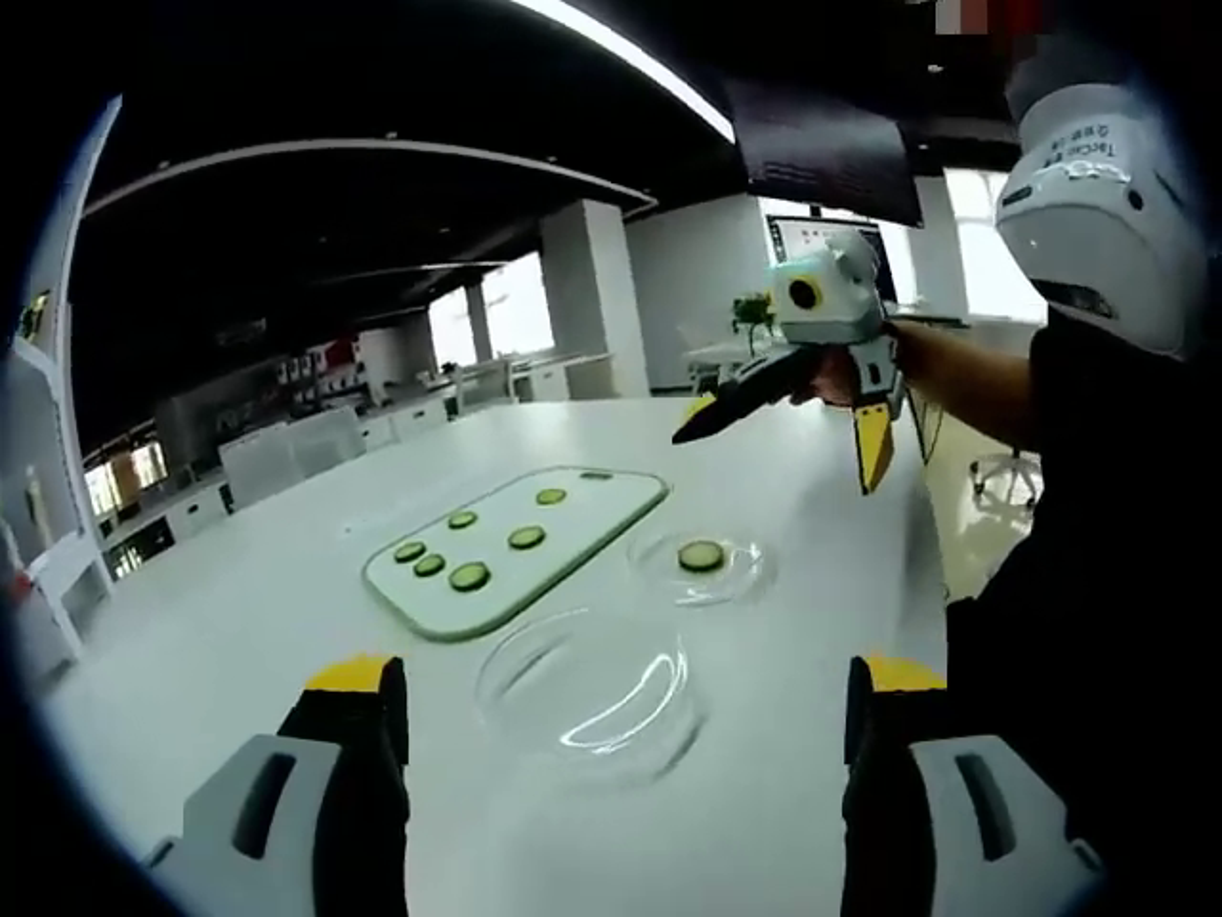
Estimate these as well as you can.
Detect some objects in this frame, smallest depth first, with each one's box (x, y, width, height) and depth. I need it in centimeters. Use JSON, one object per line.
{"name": "clear glass bowl", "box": [475, 609, 224, 167], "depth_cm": 18.7}
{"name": "green cucumber slice", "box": [678, 541, 48, 32], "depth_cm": 28.1}
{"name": "green cucumber slice", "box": [449, 562, 42, 30], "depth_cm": 28.9}
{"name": "clear glass bowl", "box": [628, 525, 141, 81], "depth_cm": 30.5}
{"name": "green cucumber slice", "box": [508, 525, 38, 25], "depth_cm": 34.3}
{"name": "green cucumber slice", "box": [393, 541, 35, 23], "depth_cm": 34.4}
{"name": "white cutting board", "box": [365, 468, 303, 172], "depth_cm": 39.1}
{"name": "green potted plant", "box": [731, 292, 44, 65], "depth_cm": 263.7}
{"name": "office chair", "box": [453, 359, 64, 57], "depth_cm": 298.8}

